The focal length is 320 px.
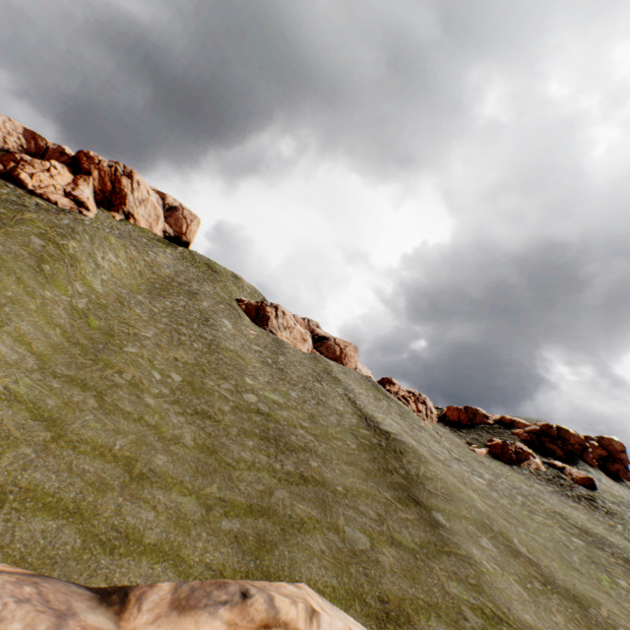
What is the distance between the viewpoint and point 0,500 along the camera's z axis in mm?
8281

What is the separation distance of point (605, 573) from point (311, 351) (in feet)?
135

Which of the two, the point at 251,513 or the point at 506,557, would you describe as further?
the point at 506,557

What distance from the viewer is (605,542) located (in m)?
26.8

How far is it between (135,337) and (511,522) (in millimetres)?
30394

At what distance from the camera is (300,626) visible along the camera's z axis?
256 inches

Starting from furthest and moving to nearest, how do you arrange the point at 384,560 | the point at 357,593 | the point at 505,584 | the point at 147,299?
the point at 147,299
the point at 505,584
the point at 384,560
the point at 357,593

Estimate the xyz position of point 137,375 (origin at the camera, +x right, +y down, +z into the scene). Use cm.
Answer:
(-1066, 363, 1889)

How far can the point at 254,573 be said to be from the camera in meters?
10.1

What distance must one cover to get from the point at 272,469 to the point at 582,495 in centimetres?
4252

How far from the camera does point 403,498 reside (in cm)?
1808

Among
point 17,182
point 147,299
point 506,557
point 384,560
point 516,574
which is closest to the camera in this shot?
point 384,560

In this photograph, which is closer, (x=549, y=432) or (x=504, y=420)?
(x=549, y=432)

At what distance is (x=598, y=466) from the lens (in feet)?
169

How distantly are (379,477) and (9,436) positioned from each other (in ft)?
59.7

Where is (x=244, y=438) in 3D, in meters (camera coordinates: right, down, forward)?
(-4.12, 7.24, 18.45)

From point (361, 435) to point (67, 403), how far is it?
20.2 metres

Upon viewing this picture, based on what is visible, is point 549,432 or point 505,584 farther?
point 549,432

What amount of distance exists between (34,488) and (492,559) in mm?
19698

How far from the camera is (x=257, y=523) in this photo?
12328 mm

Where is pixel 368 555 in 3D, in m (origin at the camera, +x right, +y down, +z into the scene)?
(2.17, 9.73, 12.73)

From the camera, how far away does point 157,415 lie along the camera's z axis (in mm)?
16438

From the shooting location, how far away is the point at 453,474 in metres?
26.5
